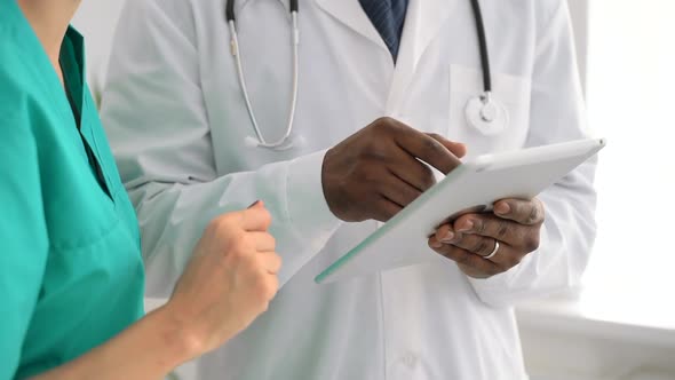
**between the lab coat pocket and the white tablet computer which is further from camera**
The lab coat pocket is the farther one.

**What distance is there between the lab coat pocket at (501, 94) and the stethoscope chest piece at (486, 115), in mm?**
Roughly 33 millimeters.

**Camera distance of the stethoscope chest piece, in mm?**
Its depth is about 1035 millimeters.

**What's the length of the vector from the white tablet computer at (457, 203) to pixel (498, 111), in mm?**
I'd say 246 millimeters.

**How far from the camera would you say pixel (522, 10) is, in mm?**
The camera is 1081 millimeters from pixel (522, 10).

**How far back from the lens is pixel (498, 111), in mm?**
1039 millimeters, roughly.

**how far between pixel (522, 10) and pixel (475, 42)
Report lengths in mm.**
The distance is about 68 millimeters.

